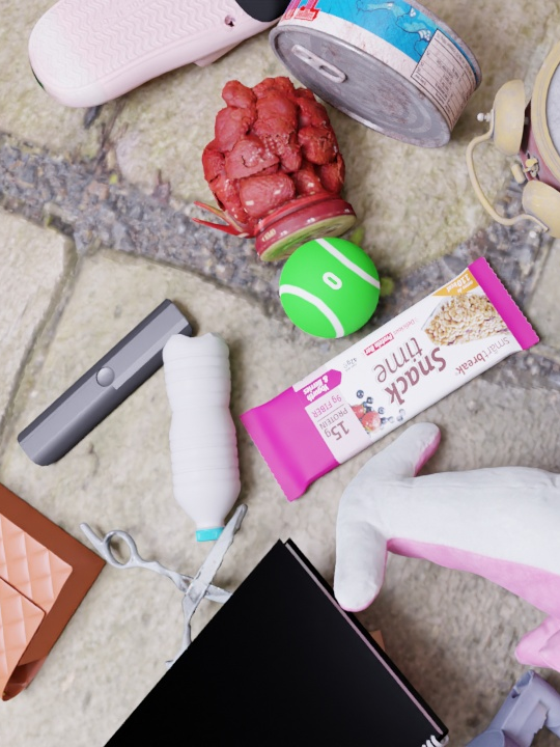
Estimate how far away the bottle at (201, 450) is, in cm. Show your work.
Edges: (194, 336), (211, 541)
True size: about 13.6 cm
Size in pixels = sqrt((211 - 194)^2 + (541 - 336)^2) = 206 px
Focal length: about 950 px
Distance = focal length * true size / size in pixels = 950 * 13.6 / 206 = 62.7 cm
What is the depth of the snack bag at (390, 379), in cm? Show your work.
Edges: (261, 456), (511, 295)
True size: about 19.6 cm
Size in pixels = sqrt((511 - 261)^2 + (456 - 295)^2) = 297 px
Distance = focal length * true size / size in pixels = 950 * 19.6 / 297 = 62.7 cm
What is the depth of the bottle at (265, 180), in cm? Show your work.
Edges: (275, 76), (275, 261)
True size: about 12.3 cm
Size in pixels = 261 - 76 = 185 px
Distance = focal length * true size / size in pixels = 950 * 12.3 / 185 = 63.2 cm
